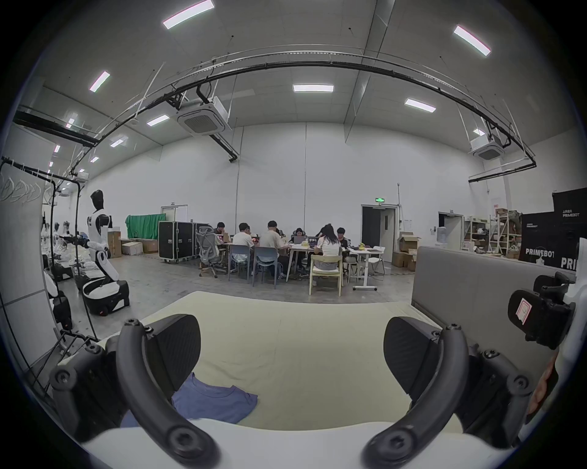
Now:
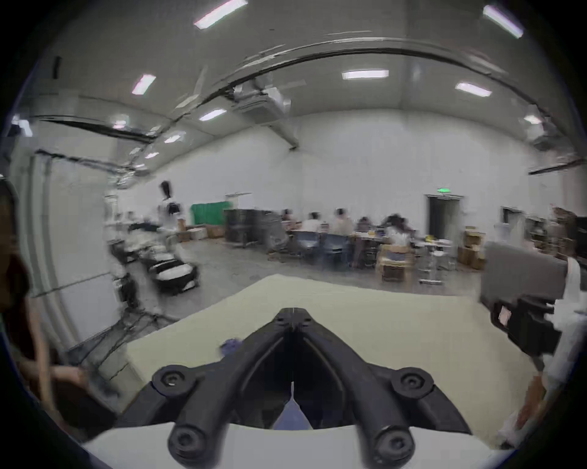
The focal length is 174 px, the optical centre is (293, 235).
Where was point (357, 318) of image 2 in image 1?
[274, 334]
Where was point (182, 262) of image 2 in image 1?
[111, 280]
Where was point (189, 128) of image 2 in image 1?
[133, 133]
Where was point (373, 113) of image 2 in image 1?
[314, 127]
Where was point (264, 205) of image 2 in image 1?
[200, 218]
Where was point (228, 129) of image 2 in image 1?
[171, 137]
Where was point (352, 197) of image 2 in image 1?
[289, 209]
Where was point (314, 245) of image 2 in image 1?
[246, 259]
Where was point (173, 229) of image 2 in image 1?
[102, 244]
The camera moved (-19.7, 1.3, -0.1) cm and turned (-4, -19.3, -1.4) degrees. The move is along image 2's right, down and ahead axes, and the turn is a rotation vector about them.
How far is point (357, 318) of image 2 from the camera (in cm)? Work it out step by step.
In image 1: (274, 334)
Lens distortion: too large to triangulate
Depth by eye ≈ 92.2 cm
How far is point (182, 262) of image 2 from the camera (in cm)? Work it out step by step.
In image 1: (111, 280)
Lens distortion: too large to triangulate
Depth by eye ≈ 218.7 cm
